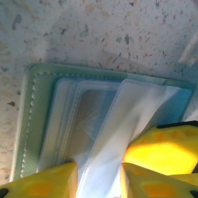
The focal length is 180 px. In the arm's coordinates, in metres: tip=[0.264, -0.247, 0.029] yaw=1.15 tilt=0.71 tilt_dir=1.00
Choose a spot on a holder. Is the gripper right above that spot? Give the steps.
Holder: pixel (29, 130)
Going straight down, the gripper lands at: (86, 159)
Gap right in the image: about -0.025 m
Gap up in the image: about 0.031 m
Image right, in the arm's axes = (cos(yaw), sin(yaw)) = (cos(1.15), sin(1.15)) = (0.408, 0.913)
Image up, in the arm's axes = (-sin(yaw), cos(yaw)) = (-0.913, 0.408)
Move = gap right * image right + gap up * image up = -0.025 * (0.408, 0.913) + 0.031 * (-0.913, 0.408) = (-0.039, -0.010) m
Target = tip + move = (0.264, -0.247) + (-0.039, -0.010) = (0.225, -0.257) m
Length of the move = sqrt((-0.039)^2 + (-0.010)^2) = 0.040 m
Lined up (within 0.02 m)? 0.040 >= 0.02, so no
